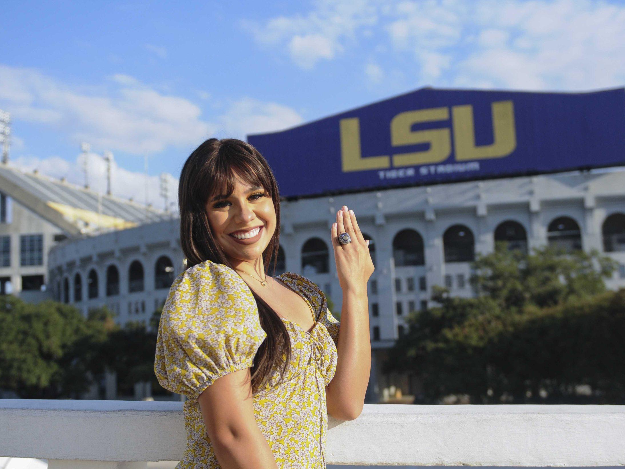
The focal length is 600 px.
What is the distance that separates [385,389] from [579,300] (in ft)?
54.1

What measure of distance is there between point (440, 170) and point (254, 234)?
33.8 metres

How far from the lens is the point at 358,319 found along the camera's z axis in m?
2.03

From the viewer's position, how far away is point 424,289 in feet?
116

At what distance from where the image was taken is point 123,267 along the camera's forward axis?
144 ft

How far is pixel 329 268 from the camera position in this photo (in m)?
36.9

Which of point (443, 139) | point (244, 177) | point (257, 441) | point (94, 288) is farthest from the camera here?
point (94, 288)

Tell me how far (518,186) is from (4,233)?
48322 mm

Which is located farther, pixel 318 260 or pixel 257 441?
pixel 318 260

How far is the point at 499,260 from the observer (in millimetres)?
29499

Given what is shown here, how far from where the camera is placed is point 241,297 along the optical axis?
5.18 ft

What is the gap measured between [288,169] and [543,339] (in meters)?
19.1

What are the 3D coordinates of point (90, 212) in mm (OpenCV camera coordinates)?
(-22934, -2289, 61934)

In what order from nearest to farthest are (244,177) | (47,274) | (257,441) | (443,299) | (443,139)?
(257,441) → (244,177) → (443,299) → (443,139) → (47,274)

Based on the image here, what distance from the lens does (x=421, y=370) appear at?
28117 millimetres

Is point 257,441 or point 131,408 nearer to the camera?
point 257,441

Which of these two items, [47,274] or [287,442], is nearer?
[287,442]

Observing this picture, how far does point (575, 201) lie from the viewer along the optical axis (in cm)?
3370

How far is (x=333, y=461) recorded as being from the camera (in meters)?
1.98

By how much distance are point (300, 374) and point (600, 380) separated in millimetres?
22730

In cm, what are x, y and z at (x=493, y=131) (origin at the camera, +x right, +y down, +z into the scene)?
(1016, -578, 3363)

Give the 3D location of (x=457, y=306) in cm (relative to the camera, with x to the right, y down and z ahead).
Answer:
(661, 329, 2736)

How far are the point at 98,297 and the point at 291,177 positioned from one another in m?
19.9
